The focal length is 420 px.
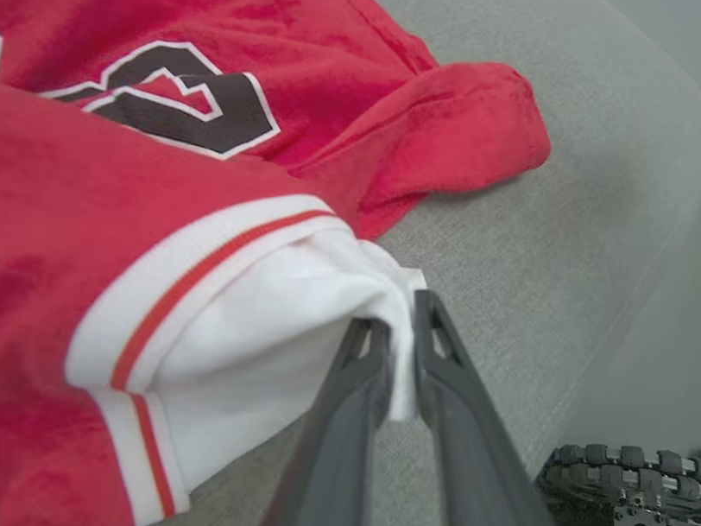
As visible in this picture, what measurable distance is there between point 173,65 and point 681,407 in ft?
2.523

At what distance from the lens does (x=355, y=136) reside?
7.64 inches

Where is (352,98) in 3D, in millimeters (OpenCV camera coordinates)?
(1, -78, 203)

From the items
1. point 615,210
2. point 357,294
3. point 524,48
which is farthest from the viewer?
point 524,48

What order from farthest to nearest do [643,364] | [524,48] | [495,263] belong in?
[643,364] → [524,48] → [495,263]

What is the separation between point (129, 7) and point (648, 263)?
334 millimetres

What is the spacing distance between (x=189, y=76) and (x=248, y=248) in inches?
4.81

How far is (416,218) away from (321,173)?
0.194 ft

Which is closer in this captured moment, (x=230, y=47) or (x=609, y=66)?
(x=230, y=47)

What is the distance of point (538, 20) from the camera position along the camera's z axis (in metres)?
0.352

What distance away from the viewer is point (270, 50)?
21.1cm

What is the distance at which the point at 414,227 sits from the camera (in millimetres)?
220

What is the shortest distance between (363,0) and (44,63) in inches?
6.40

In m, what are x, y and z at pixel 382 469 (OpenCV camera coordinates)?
(0.012, 0.082, 0.167)

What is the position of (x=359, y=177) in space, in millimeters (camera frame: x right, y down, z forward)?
(4, -39, 197)

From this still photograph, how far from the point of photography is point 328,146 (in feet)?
0.636

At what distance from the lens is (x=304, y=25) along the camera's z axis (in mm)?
231

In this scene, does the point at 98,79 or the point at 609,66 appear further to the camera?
the point at 609,66

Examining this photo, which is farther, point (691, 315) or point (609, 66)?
point (691, 315)

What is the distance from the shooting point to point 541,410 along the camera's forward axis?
0.668 feet

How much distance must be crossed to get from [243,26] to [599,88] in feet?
0.929

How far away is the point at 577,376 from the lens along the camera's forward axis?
8.59 inches

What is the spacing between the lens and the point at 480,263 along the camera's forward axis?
0.221m
